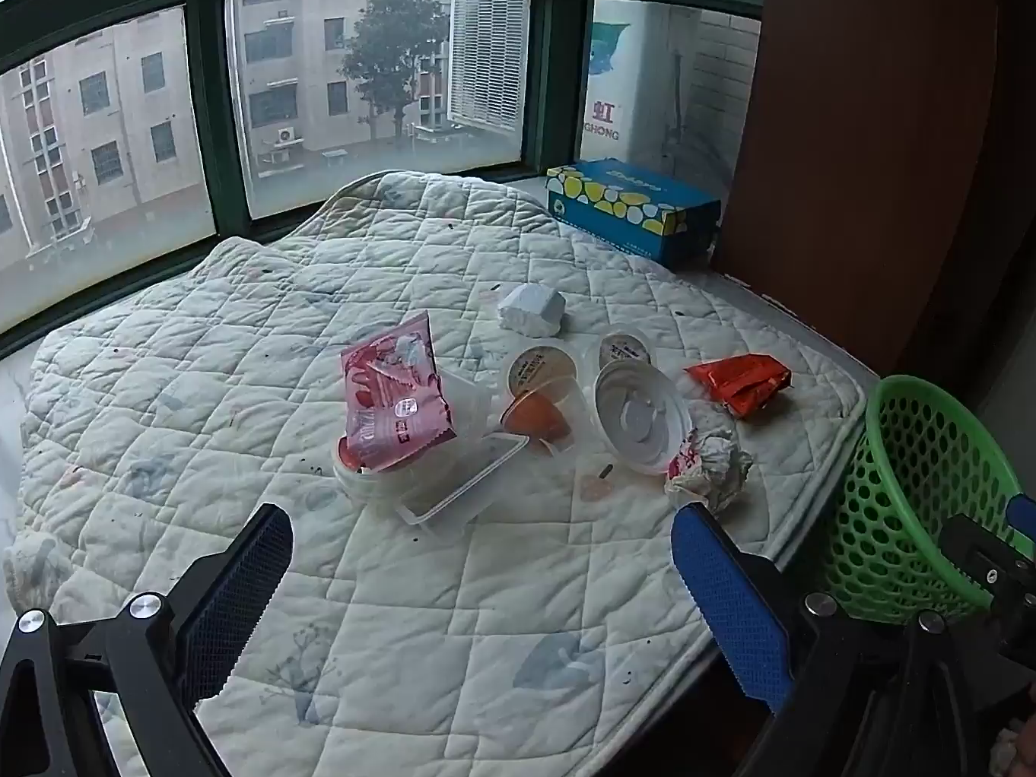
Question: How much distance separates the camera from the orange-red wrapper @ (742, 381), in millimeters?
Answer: About 368 mm.

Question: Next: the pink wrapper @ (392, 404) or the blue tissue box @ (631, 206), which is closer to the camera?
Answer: Closer: the pink wrapper

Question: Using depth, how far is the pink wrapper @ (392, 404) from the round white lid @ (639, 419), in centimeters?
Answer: That's roughly 18.7 cm.

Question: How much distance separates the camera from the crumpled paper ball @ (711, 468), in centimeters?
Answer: About 27.9 cm.

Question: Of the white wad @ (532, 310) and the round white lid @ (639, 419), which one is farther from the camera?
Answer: It's the white wad.

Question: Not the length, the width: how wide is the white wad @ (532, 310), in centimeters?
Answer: Best guess: 6.5 cm.

